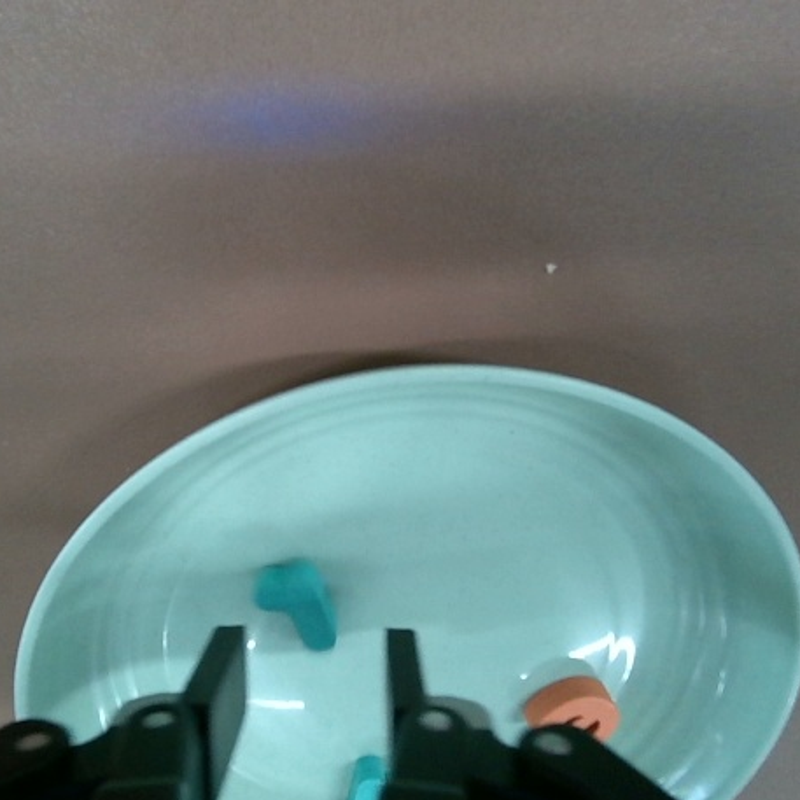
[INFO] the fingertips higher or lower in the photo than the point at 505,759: higher
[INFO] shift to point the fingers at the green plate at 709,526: 9.6 centimetres to the right / 3.4 centimetres up
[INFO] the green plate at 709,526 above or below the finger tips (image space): above
